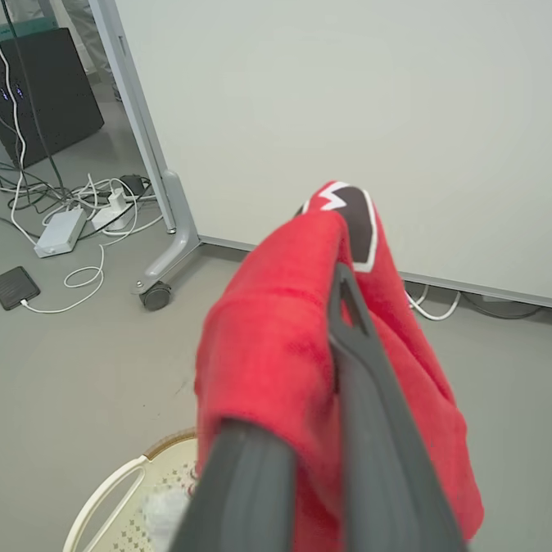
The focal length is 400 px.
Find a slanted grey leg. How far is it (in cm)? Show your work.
Pixel: (152, 288)
Opposite edges: (154, 309), (184, 195)
Apparent size = sqrt((184 - 154)^2 + (309 - 195)^2) = 118 px
Physical size: about 25.9 cm
Distance = focal length * physical size / apparent size = 400 * 25.9 / 118 = 87.8 cm
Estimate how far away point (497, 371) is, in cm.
66.3
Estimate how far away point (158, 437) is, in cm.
62.2
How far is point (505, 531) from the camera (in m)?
0.477
